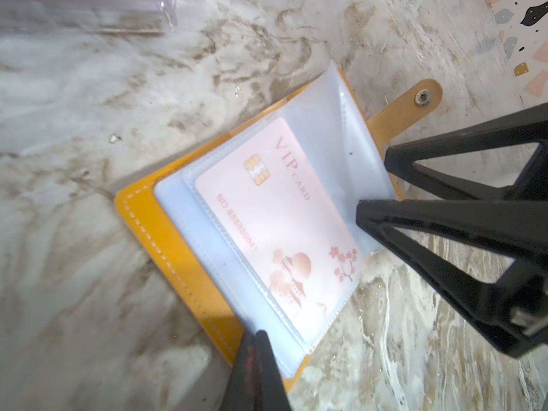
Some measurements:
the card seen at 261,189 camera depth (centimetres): 10.3
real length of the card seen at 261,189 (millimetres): 86
